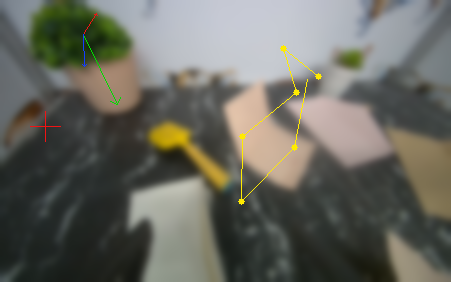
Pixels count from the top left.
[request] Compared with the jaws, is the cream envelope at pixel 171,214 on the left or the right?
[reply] Left.
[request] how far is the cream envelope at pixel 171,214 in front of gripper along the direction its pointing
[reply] 93 millimeters.
